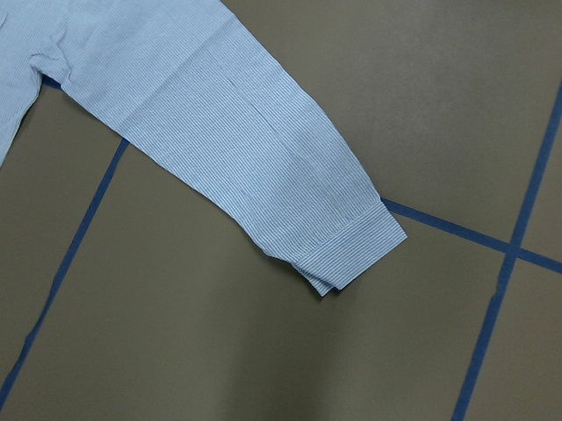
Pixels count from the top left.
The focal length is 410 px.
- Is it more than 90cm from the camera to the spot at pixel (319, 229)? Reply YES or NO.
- NO
